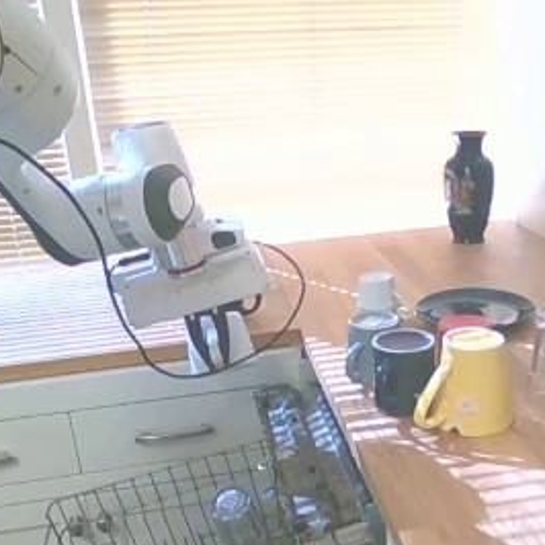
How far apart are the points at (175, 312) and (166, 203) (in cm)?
20.8
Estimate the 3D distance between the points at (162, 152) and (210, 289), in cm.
19.7
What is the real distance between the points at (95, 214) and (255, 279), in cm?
24.5
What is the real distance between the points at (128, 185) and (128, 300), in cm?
20.7
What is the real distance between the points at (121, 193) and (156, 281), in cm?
18.4
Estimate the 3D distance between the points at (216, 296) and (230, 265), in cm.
4.7
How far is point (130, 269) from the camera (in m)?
1.066
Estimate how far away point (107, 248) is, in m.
0.940
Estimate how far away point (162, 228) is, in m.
0.920
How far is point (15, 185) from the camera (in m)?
0.843
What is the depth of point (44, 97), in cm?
70.8
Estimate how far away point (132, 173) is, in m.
0.911
